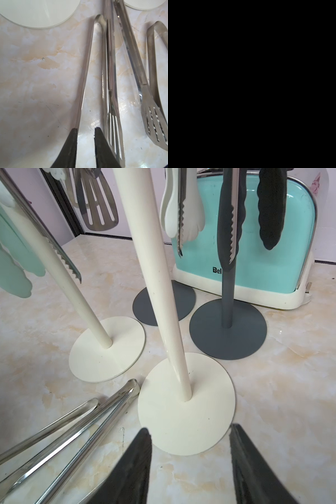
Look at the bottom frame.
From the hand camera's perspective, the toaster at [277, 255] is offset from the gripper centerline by 5.4 centimetres up.
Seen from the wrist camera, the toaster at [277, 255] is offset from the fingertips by 13.2 centimetres to the right.
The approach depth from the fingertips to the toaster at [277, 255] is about 24.5 centimetres.
